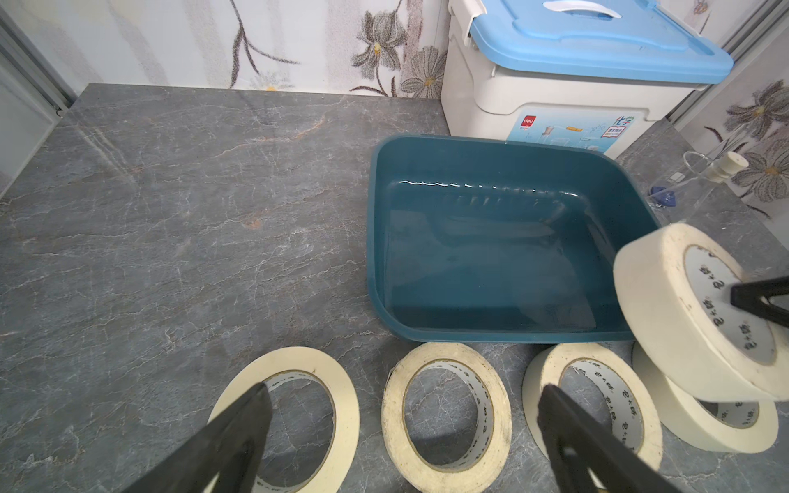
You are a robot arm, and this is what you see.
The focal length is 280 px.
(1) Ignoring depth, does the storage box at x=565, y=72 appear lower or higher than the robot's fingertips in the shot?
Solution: Higher
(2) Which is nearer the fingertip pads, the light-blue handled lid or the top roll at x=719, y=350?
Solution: The top roll
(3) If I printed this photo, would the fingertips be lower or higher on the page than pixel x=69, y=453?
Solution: Higher
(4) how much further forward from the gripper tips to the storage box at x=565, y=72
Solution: About 27.7 cm
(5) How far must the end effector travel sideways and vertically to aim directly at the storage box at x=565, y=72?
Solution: Right 17.6 cm, then up 10.8 cm
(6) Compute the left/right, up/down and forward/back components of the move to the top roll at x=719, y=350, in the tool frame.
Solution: Right 19.9 cm, then down 4.5 cm, then forward 6.2 cm
